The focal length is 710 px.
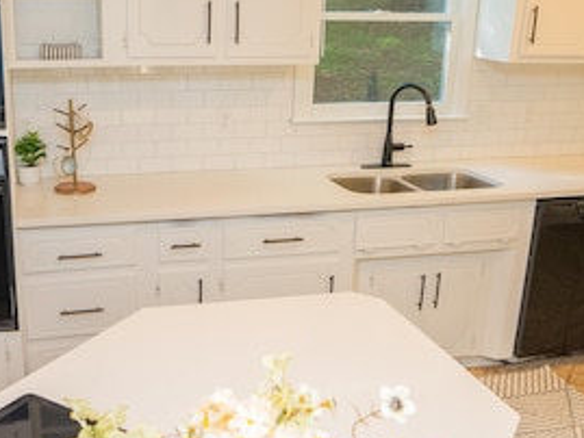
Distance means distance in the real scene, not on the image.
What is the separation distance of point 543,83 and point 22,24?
272 centimetres

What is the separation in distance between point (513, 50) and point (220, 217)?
1692mm

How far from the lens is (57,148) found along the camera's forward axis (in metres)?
3.12

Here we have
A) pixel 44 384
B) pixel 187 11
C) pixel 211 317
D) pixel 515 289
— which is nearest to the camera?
pixel 44 384

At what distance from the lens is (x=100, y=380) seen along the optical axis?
1472mm

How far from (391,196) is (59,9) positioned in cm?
163

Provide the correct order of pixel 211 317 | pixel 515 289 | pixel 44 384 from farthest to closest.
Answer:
1. pixel 515 289
2. pixel 211 317
3. pixel 44 384

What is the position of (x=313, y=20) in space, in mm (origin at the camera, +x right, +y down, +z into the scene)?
(75, -849, 3088)

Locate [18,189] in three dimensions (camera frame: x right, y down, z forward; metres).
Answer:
(-1.20, -0.13, 2.96)

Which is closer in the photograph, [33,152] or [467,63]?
[33,152]

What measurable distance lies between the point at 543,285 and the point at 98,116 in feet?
7.23

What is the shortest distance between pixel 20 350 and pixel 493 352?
7.28ft

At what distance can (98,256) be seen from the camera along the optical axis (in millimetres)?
2700

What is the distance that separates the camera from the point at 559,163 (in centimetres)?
397

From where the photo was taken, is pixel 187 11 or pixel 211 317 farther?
pixel 187 11

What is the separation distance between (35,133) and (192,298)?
3.36 ft

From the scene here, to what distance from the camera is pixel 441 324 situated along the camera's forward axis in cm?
347

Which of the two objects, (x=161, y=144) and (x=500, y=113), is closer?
(x=161, y=144)

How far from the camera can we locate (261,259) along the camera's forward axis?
9.76ft

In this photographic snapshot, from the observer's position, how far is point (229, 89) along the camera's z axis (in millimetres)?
3371

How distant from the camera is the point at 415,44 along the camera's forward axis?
12.4 ft

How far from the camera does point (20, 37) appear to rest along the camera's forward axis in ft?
9.51

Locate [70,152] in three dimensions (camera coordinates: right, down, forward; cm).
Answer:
(-101, -30, 309)
